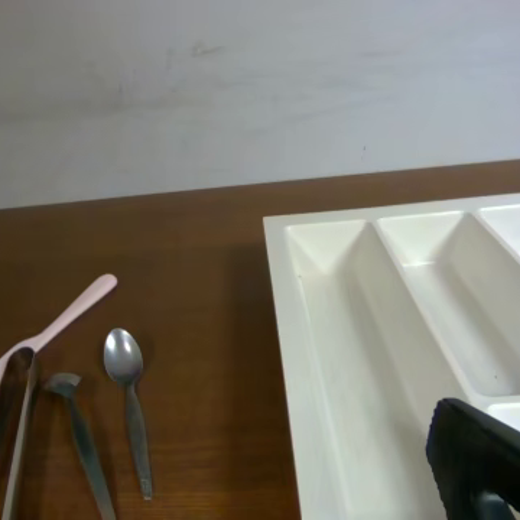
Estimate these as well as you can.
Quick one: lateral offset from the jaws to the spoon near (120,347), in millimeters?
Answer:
Left 64 mm.
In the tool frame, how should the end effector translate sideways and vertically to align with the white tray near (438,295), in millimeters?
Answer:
Right 185 mm and down 121 mm.
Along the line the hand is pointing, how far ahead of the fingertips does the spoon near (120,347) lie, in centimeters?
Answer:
20.0 cm.
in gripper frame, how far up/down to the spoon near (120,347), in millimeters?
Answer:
Down 128 mm.
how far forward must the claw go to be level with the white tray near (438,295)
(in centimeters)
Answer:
26.0 cm.
